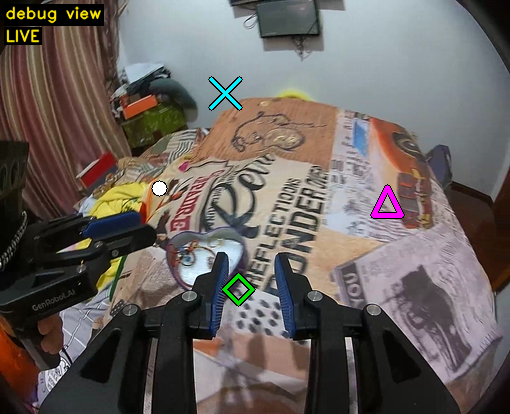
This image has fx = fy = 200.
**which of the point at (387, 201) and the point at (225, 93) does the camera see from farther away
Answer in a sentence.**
Checking the point at (387, 201) against the point at (225, 93), the farther from the camera turns out to be the point at (225, 93).

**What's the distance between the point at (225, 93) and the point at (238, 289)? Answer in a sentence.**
distance from the point at (225, 93) to the point at (238, 289) is roughly 158.1 centimetres

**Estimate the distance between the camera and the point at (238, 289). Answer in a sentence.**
The point at (238, 289) appears at a camera distance of 22.3 centimetres.

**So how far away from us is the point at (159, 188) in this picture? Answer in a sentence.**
The point at (159, 188) lies at roughly 51.2 centimetres from the camera.

